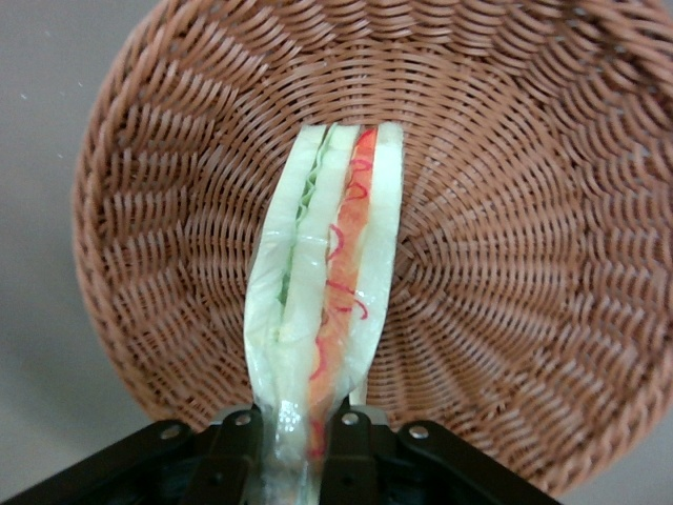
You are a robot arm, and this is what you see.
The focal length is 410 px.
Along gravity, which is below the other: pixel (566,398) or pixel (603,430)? Pixel (566,398) is lower.
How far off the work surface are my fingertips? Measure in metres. I'd estimate 0.088 meters.
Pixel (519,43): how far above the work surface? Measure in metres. It's 0.029 meters up.
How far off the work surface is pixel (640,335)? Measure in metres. It's 0.044 meters up.
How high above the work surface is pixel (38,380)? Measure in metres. It's 0.000 meters up.
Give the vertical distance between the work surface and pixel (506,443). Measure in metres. It's 0.035 meters up.
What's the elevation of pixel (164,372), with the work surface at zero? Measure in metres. It's 0.042 meters up.
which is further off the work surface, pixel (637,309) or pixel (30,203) It's pixel (637,309).
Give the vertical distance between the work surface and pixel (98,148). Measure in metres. It's 0.056 meters up.
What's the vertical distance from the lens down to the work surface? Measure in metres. It's 0.230 meters up.
